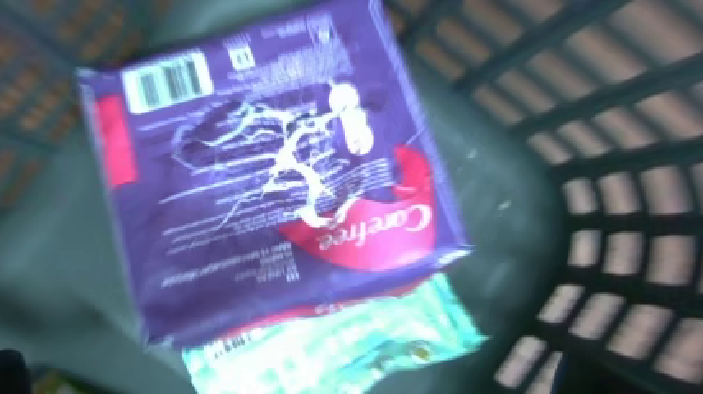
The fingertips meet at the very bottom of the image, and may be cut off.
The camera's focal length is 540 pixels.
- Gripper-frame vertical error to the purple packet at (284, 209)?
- 26 millimeters down
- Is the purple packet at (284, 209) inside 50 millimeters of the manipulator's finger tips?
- Nope
